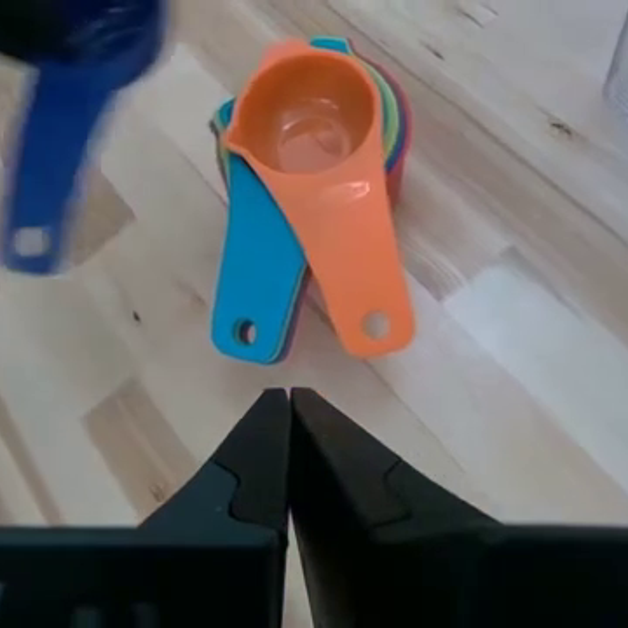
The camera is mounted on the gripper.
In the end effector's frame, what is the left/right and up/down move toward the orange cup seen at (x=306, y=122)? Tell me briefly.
Move the gripper 2.0 cm right and 4.8 cm up.
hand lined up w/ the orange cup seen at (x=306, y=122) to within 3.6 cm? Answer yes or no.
No.
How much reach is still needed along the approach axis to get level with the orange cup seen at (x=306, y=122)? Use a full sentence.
The forward offset of the orange cup seen at (x=306, y=122) from the gripper's fingertips along the approach axis is 17.1 cm.
